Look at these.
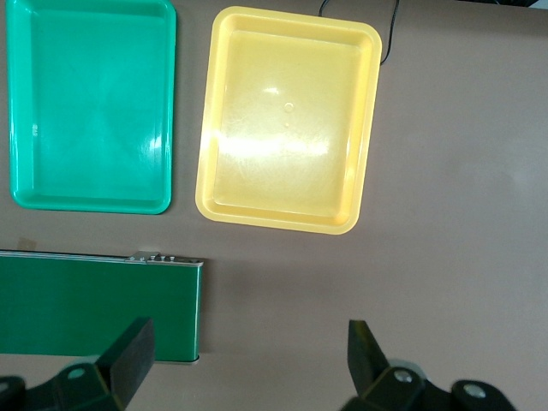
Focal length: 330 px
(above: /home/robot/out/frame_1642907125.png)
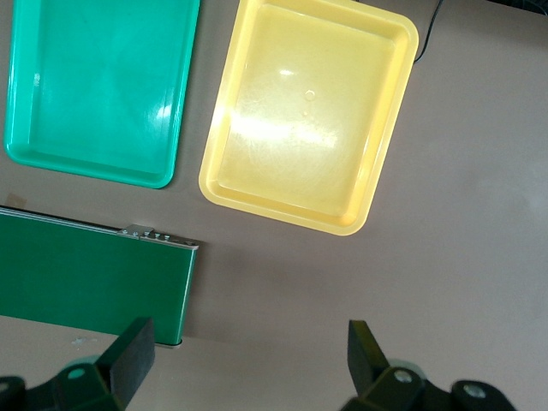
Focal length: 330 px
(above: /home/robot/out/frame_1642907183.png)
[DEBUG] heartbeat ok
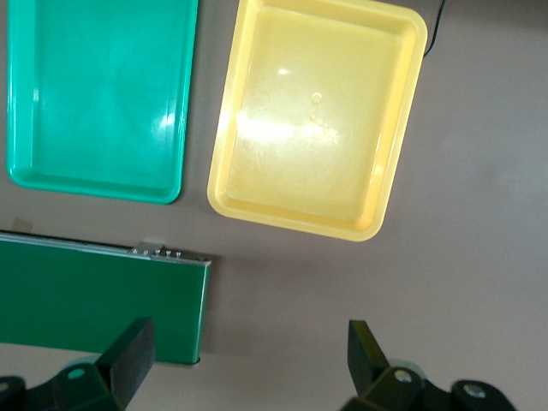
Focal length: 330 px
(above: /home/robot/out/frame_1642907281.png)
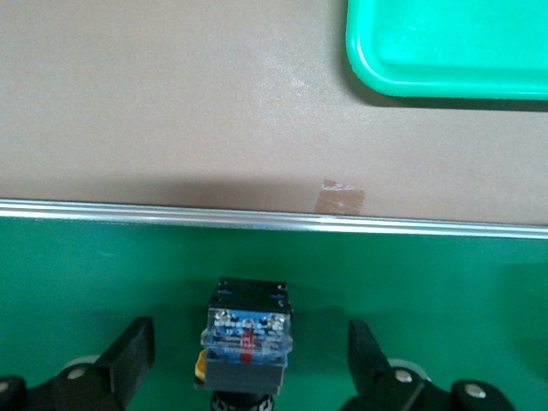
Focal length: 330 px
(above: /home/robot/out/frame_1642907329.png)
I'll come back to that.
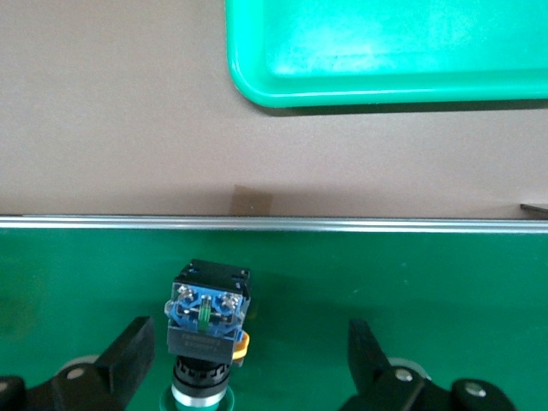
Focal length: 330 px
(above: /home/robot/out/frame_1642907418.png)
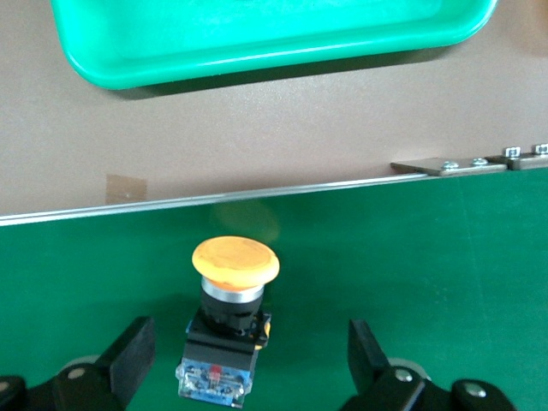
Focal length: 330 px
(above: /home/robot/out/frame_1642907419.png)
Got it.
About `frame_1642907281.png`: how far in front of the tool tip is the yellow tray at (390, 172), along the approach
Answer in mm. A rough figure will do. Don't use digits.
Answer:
Three hundred twenty-nine millimetres
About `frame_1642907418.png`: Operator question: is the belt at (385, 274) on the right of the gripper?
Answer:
Yes
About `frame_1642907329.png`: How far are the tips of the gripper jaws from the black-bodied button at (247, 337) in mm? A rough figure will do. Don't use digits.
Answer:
Thirty-eight millimetres
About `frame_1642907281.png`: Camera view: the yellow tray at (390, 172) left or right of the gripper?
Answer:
Right
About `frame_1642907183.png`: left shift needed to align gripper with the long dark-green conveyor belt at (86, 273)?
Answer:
Yes
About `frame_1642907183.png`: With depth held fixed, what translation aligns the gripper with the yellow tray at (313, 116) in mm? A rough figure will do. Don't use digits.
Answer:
Seventy-three millimetres right / one hundred fifty-eight millimetres up
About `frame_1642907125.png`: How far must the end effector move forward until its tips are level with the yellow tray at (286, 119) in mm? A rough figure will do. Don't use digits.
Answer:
Four hundred two millimetres
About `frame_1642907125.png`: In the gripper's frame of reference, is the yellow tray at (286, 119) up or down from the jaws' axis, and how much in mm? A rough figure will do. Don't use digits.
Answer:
One hundred fifty-eight millimetres up
